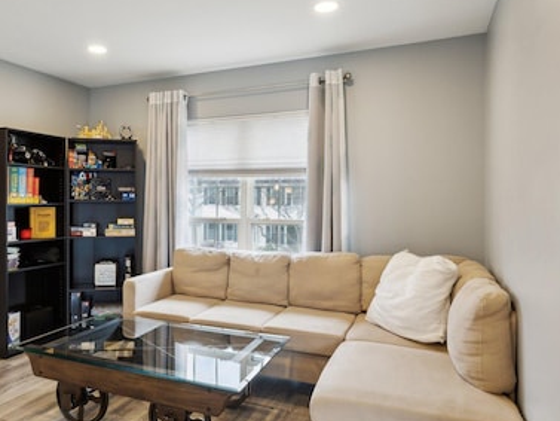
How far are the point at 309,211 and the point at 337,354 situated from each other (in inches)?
57.9

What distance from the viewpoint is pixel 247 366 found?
214 centimetres

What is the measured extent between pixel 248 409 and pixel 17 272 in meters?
2.30

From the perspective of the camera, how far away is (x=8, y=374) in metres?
2.92

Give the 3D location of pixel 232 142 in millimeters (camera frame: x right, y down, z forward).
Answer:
(-463, -641, 3998)

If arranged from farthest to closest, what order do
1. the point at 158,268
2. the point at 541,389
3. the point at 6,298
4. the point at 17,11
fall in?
1. the point at 158,268
2. the point at 6,298
3. the point at 17,11
4. the point at 541,389

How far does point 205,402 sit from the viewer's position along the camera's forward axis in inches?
75.8

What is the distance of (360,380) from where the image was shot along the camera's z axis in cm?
202

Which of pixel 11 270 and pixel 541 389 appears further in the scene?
pixel 11 270

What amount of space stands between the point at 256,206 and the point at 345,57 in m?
1.48

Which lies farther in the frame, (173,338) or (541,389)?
(173,338)

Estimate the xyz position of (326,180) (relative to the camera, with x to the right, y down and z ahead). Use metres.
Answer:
(0.34, -0.24, 3.55)

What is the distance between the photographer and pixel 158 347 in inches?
92.8

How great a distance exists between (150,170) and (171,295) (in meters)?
1.23

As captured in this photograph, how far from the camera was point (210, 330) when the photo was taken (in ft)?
8.80

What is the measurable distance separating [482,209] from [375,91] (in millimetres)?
1186

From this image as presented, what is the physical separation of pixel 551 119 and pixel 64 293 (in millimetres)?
3758

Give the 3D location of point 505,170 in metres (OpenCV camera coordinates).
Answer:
(1.11, -0.21, 2.37)

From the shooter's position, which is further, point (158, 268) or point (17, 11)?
point (158, 268)

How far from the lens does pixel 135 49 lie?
3.34m

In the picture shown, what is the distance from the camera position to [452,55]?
135 inches

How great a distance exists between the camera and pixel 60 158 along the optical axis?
378cm

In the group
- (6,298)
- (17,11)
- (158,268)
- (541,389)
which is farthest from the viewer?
(158,268)
